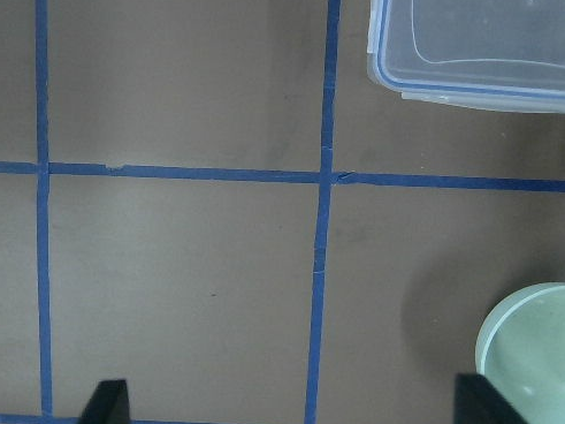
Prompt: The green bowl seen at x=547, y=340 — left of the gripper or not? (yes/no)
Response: no

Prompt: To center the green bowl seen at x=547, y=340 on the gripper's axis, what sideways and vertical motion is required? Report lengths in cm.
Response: Go 25.5 centimetres to the right and 10.7 centimetres down.

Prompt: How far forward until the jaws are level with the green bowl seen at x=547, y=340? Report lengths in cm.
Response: 31.0 centimetres from the fingertips.

